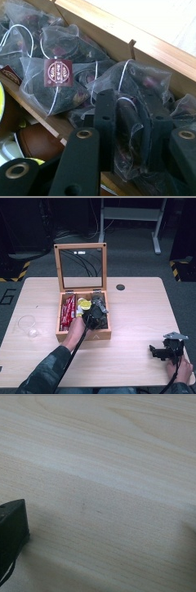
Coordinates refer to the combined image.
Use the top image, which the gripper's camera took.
Query: Give me the depth of the maroon tag at (58,73).
A. 0.081 metres
B. 0.137 metres
Result: B. 0.137 metres
Query: Depth reading at the spot at (24,2)?
A. 0.638 metres
B. 0.325 metres
C. 0.165 metres
Result: C. 0.165 metres
Query: How far back from the spot at (136,59) is the spot at (19,22) along the optical axis?
A. 0.033 metres
B. 0.016 metres
C. 0.068 metres
Result: A. 0.033 metres
Query: Hey, which is nearer the camera, the spot at (170,44) or the spot at (4,65)?
A. the spot at (4,65)
B. the spot at (170,44)
Result: B. the spot at (170,44)
Query: In the actual world, the spot at (19,22) is how far from the spot at (4,65)?
A. 0.057 metres
B. 0.037 metres
Result: B. 0.037 metres
Query: How far off is the spot at (185,144) from whoever took this picture?
A. 0.036 metres
B. 0.021 metres
C. 0.108 metres
D. 0.062 metres
Result: D. 0.062 metres
